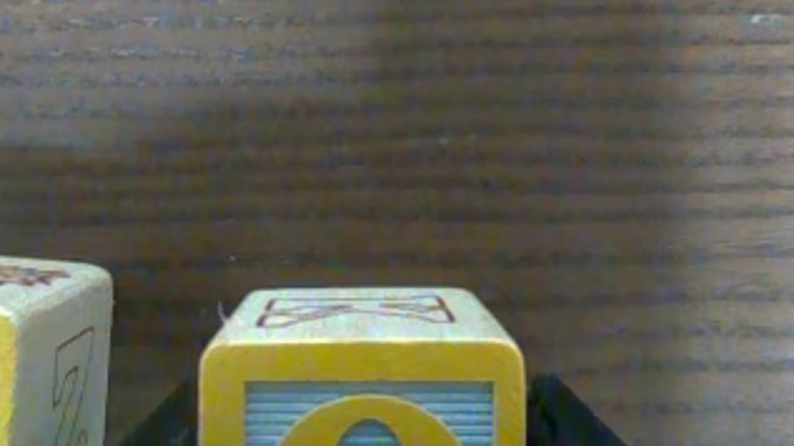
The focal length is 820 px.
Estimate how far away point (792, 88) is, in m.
0.105
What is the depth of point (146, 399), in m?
0.103
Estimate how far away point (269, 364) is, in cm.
7.5
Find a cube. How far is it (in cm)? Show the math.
Location: (361, 382)
Endpoints: (199, 437), (524, 437)
Apparent size = 524 - 199 = 325 px
Real size ≈ 3.0 cm
Depth = focal length × real size / apparent size = 820 × 3.0 / 325 = 7.6 cm
